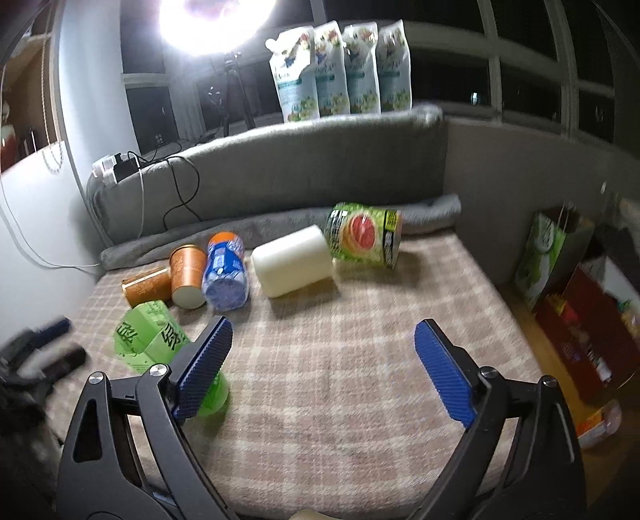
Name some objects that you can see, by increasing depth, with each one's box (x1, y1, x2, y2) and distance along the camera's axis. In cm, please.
clear plastic bottle: [202, 232, 248, 312]; 29.0 cm
white cylinder: [251, 225, 333, 298]; 30.0 cm
green snack canister: [324, 203, 402, 268]; 31.2 cm
orange paper cup: [122, 267, 172, 308]; 31.8 cm
orange paper cup: [170, 244, 207, 309]; 33.1 cm
white refill pouch: [376, 20, 412, 112]; 37.8 cm
gray cushion: [92, 108, 447, 244]; 38.7 cm
white refill pouch: [265, 26, 320, 122]; 39.3 cm
white refill pouch: [314, 21, 350, 117]; 41.0 cm
white refill pouch: [343, 22, 380, 114]; 44.7 cm

